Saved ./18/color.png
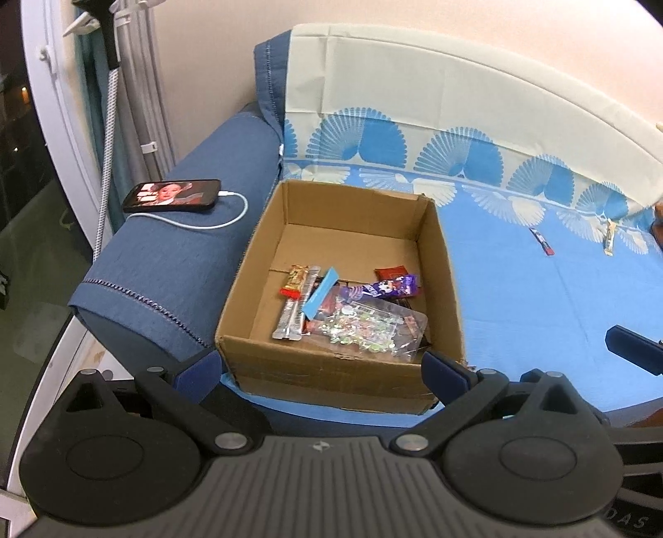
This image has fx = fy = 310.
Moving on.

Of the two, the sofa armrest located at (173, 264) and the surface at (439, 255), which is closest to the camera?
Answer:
Between the sofa armrest located at (173, 264) and the surface at (439, 255), the one more in the foreground is the sofa armrest located at (173, 264).
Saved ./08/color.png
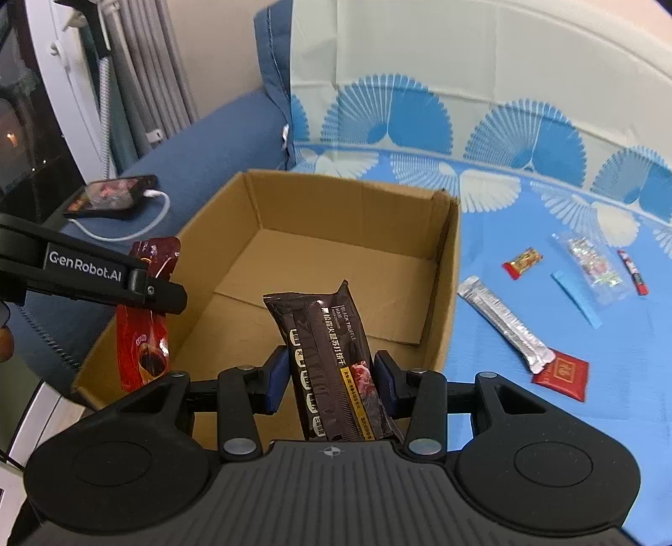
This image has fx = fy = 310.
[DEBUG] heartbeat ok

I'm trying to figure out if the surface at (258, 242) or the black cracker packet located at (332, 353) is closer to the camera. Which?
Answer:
Checking the surface at (258, 242) against the black cracker packet located at (332, 353), the one with less depth is the black cracker packet located at (332, 353).
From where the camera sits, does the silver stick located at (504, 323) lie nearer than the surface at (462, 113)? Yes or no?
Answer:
yes
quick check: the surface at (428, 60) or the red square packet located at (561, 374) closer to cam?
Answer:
Weighing the surface at (428, 60) against the red square packet located at (561, 374) for camera distance, the nearer is the red square packet located at (561, 374).
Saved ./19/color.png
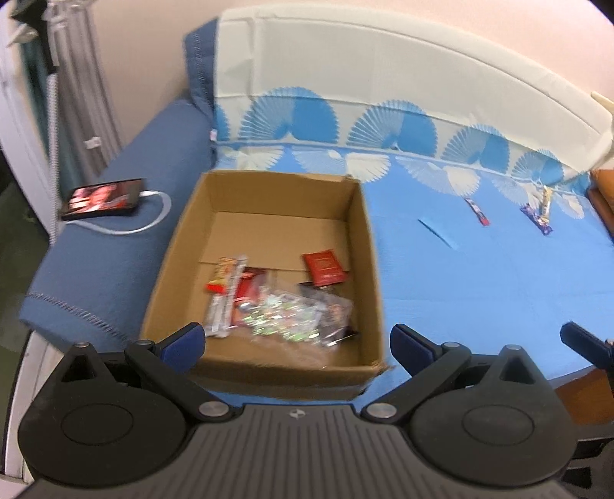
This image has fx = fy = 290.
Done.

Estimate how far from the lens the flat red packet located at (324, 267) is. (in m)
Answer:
The flat red packet located at (324, 267) sits 0.470m from the camera.
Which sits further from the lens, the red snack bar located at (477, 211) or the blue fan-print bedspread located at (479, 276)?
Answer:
Out of the blue fan-print bedspread located at (479, 276) and the red snack bar located at (477, 211), the one further from the camera is the red snack bar.
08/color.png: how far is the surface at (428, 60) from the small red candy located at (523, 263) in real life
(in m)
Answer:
The surface at (428, 60) lies at a distance from the small red candy located at (523, 263) of about 0.402m.
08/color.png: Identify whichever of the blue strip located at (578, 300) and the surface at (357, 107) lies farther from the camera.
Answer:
Ranking the blue strip located at (578, 300) and the surface at (357, 107) by depth, the farther comes out as the surface at (357, 107).
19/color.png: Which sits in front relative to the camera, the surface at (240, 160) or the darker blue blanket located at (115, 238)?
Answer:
Of the surface at (240, 160) and the darker blue blanket located at (115, 238), the shallower in depth is the darker blue blanket located at (115, 238).
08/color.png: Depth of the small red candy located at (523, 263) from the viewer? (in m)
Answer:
The small red candy located at (523, 263) lies at roughly 0.403m from the camera.
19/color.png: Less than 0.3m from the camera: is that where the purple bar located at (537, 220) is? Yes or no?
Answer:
no
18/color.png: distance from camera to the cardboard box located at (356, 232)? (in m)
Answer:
The scene depth at the cardboard box located at (356, 232) is 0.603m.
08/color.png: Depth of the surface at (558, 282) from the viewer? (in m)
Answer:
The distance between the lens and the surface at (558, 282) is 0.373m.
